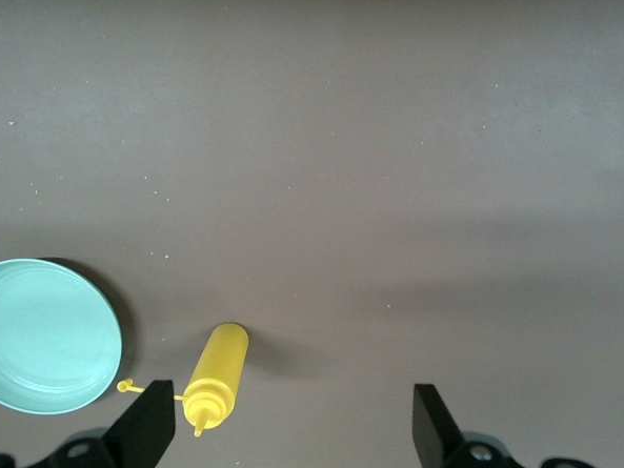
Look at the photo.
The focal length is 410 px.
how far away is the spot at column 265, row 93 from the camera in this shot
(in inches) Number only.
18.0
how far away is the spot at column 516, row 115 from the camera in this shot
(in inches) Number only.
17.9
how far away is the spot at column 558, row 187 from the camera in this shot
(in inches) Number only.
18.4
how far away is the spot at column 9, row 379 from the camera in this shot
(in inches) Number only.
20.2
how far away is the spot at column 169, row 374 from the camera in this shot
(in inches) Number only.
20.5
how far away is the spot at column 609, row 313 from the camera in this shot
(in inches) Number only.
19.5
